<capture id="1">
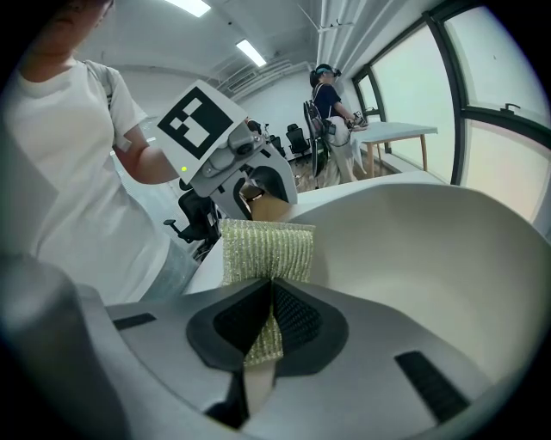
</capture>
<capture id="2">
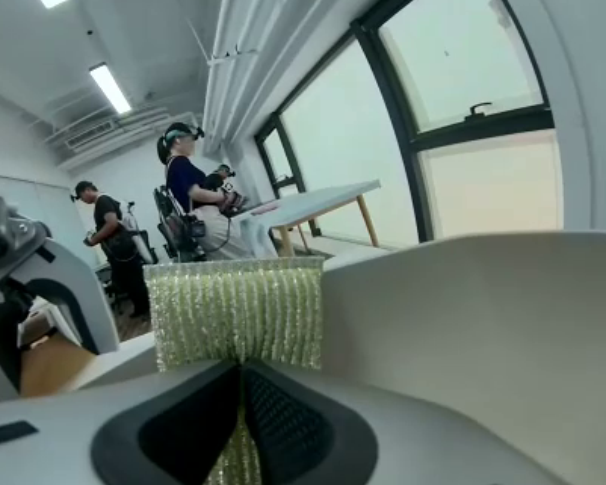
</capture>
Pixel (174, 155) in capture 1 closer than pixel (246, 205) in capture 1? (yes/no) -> Yes.
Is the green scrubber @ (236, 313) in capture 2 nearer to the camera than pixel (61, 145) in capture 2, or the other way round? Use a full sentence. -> Between pixel (61, 145) in capture 2 and the green scrubber @ (236, 313) in capture 2, the one closer to the camera is the green scrubber @ (236, 313) in capture 2.
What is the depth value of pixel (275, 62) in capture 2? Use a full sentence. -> The range from the camera to pixel (275, 62) in capture 2 is 1758 mm.
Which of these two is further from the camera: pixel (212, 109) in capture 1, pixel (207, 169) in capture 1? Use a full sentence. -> Comparing how far pixel (212, 109) in capture 1 and pixel (207, 169) in capture 1 are from the camera, the farther is pixel (207, 169) in capture 1.
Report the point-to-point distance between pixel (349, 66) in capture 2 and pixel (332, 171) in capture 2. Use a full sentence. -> Pixel (349, 66) in capture 2 and pixel (332, 171) in capture 2 sit about 1010 mm from each other.
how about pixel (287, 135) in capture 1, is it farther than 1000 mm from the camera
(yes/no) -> Yes.
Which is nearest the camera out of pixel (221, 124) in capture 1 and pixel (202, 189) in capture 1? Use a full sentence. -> Looking at pixel (221, 124) in capture 1 and pixel (202, 189) in capture 1, what sits nearer the lens is pixel (221, 124) in capture 1.
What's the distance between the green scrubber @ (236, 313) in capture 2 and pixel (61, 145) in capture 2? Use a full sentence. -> The Euclidean distance from the green scrubber @ (236, 313) in capture 2 to pixel (61, 145) in capture 2 measures 5191 mm.
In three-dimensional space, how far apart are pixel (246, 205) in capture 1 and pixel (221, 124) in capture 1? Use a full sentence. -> The distance of pixel (246, 205) in capture 1 from pixel (221, 124) in capture 1 is about 103 mm.
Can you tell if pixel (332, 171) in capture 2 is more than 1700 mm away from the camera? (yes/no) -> Yes.
